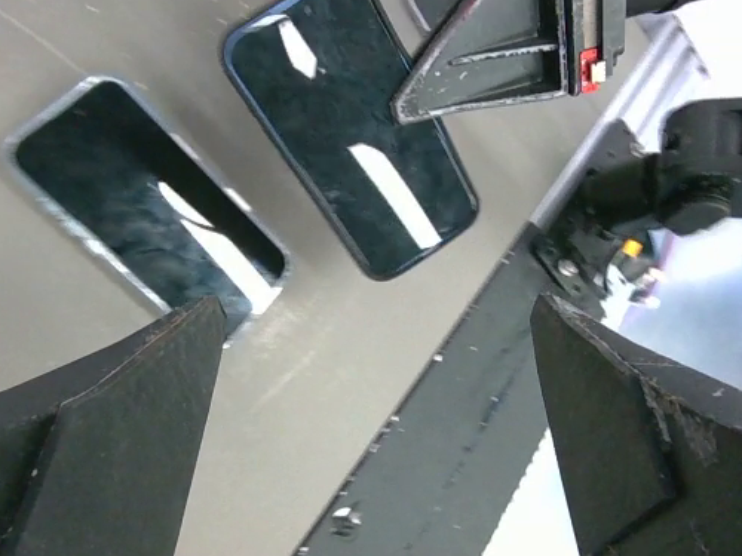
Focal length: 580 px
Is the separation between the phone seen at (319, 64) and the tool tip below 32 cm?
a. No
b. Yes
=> b. Yes
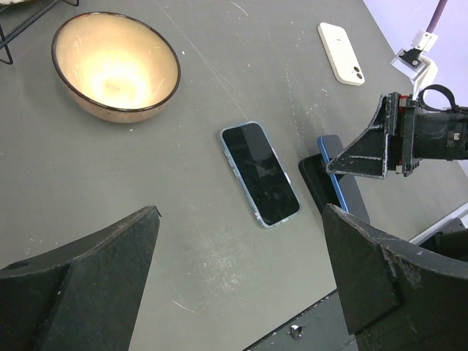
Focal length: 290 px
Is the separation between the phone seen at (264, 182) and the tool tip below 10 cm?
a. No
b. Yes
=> a. No
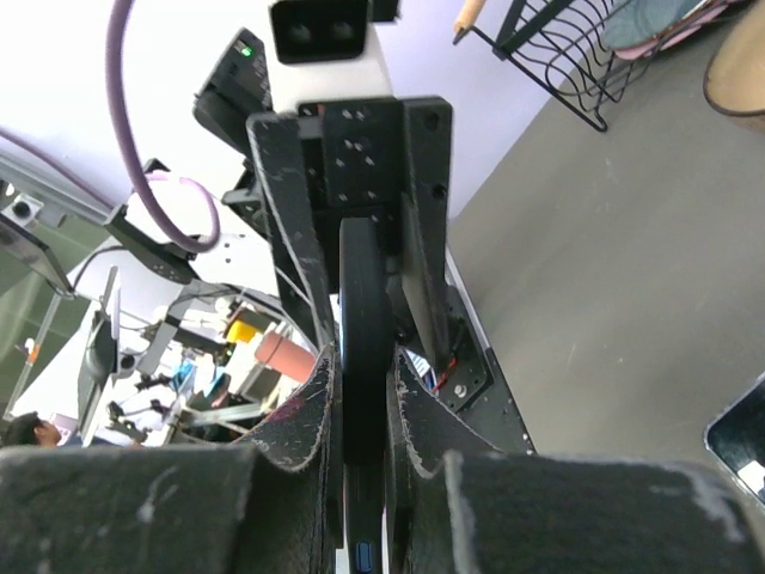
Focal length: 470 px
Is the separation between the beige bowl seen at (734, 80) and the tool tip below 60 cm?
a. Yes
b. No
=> a. Yes
